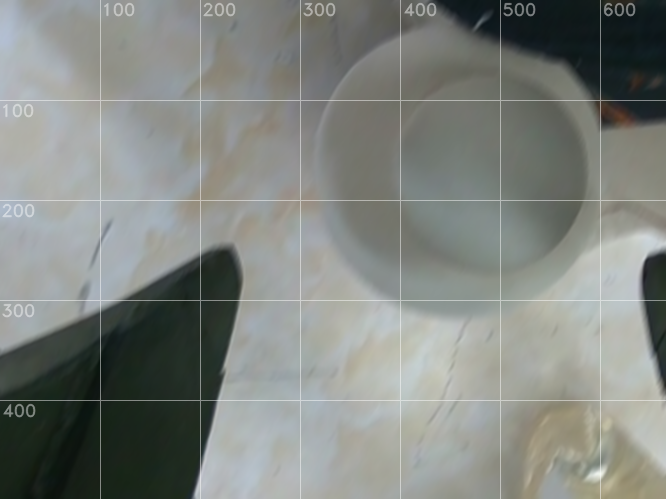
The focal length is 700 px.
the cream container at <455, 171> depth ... 13.4 centimetres
